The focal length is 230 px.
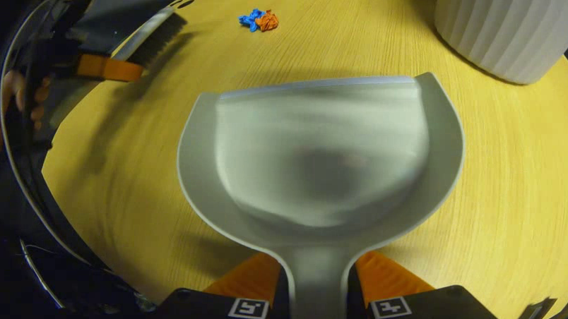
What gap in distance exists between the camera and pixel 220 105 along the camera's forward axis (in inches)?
7.45

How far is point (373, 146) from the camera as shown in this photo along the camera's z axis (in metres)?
0.147

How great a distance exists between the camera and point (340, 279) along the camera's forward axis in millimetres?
96

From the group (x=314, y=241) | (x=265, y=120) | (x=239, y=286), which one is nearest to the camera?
(x=239, y=286)

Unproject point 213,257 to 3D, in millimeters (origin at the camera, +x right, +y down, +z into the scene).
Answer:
(-59, 89, 159)

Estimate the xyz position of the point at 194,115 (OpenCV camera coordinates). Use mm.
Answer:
(-74, -39, 170)

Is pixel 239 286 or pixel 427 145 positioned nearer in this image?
pixel 239 286

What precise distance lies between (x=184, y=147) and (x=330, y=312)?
14.9 cm

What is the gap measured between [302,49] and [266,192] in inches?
7.13

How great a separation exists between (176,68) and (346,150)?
0.889 ft

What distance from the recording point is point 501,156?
0.418ft

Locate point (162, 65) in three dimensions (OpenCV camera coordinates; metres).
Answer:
(-0.196, -0.160, 0.287)

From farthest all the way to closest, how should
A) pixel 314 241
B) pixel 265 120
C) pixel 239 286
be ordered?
1. pixel 265 120
2. pixel 314 241
3. pixel 239 286

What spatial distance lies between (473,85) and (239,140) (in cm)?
23.8

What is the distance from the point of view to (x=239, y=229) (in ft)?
0.425

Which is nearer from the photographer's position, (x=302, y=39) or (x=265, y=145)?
(x=265, y=145)

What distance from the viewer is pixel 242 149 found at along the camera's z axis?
0.173m

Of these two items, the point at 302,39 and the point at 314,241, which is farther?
the point at 302,39

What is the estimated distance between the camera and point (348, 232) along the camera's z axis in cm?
13.1

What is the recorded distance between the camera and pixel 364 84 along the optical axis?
0.155 metres

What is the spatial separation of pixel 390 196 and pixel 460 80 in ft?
0.542

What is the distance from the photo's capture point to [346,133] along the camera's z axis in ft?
0.509

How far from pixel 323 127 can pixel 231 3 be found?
385 millimetres
